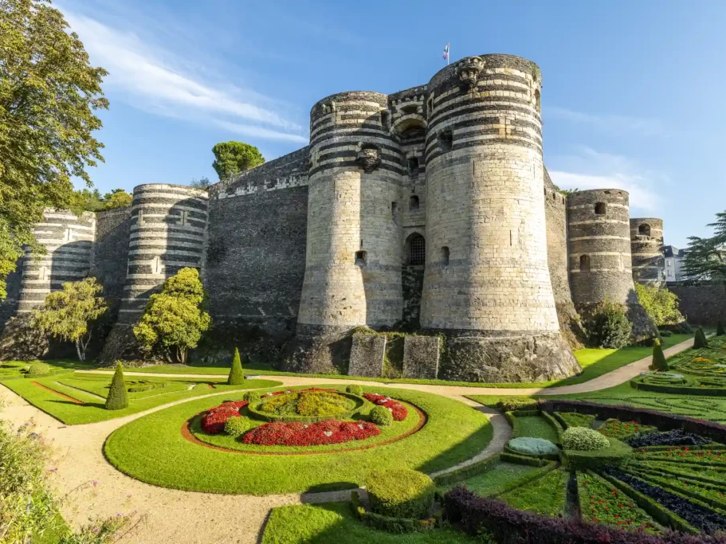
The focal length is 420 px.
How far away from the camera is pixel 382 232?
26.3 meters

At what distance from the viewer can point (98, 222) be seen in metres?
39.0

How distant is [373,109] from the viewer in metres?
27.1

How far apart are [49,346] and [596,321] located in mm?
41940

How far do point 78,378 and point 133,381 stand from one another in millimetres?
4741

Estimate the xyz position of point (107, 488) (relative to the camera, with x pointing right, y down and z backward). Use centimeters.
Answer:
(-590, 500, -954)

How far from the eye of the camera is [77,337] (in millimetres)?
30567

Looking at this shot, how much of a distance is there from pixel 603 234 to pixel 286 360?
27.0m

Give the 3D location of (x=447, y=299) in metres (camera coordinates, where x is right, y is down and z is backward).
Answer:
(4.45, 1.42, -22.53)

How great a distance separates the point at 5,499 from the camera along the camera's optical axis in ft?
17.7

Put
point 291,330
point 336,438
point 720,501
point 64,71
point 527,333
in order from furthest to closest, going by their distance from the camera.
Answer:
point 291,330 > point 527,333 > point 64,71 > point 336,438 > point 720,501

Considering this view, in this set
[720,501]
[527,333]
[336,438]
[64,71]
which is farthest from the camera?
[527,333]

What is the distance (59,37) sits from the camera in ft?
52.5

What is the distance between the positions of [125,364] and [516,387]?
24.6 metres

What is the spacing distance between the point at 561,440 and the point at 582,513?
366cm

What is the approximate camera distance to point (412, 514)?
791 centimetres

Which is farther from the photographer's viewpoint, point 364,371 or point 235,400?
point 364,371

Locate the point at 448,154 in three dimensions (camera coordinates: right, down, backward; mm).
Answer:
(4631, -6410, -23235)

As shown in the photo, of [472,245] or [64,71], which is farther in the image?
[472,245]

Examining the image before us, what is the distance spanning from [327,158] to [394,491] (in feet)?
72.6

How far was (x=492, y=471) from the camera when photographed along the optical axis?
10.5 meters

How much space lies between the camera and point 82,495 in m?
9.19

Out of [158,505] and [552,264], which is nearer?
[158,505]
